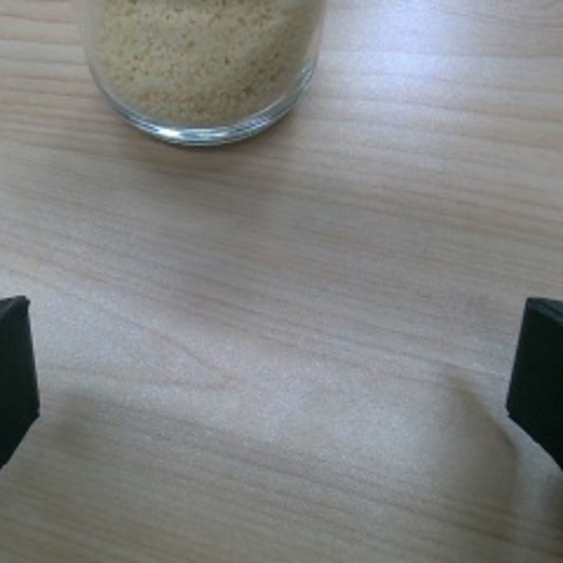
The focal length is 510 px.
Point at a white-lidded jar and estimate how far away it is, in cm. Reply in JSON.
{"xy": [200, 64], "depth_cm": 11.0}
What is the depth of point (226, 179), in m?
0.131
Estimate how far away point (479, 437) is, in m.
0.099
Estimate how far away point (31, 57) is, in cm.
15.4
